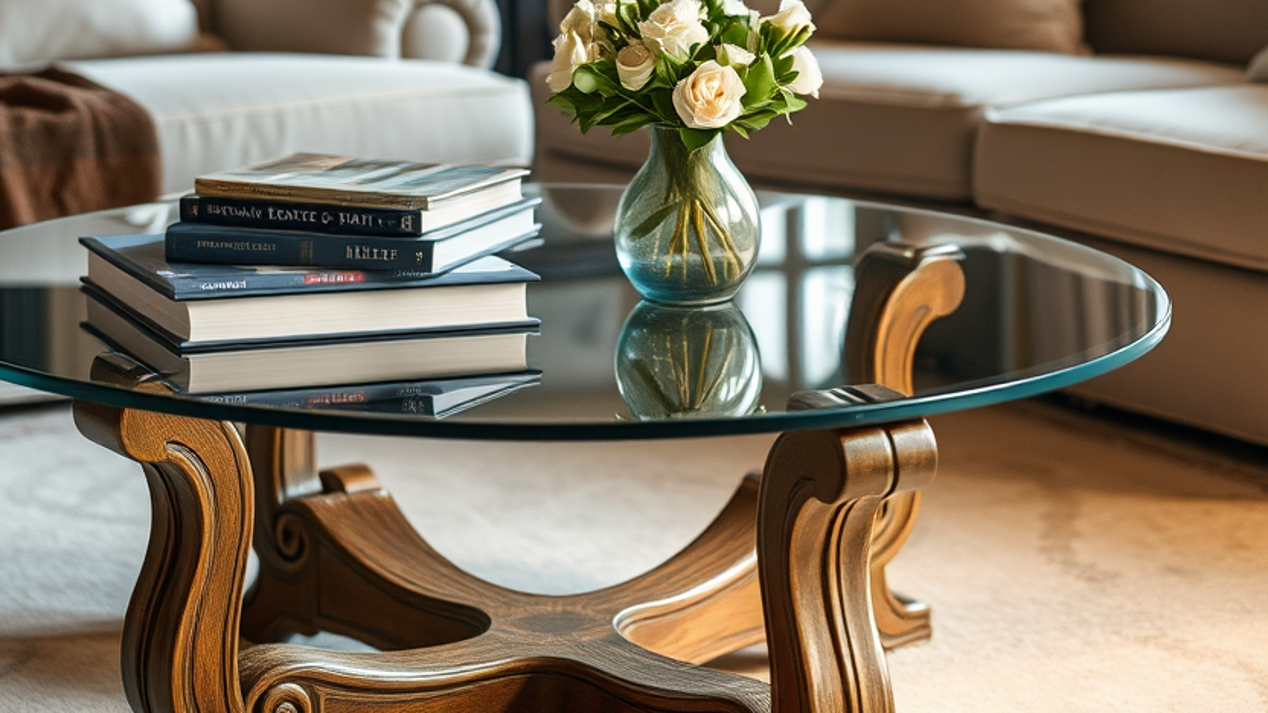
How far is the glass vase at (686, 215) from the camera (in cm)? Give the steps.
Edges: (674, 128), (674, 304)
True size ≈ 17.3 cm
Apparent size = 304 - 128 = 176 px
Focal length ≈ 2360 px
Depth = focal length × true size / apparent size = 2360 × 17.3 / 176 = 232.0 cm
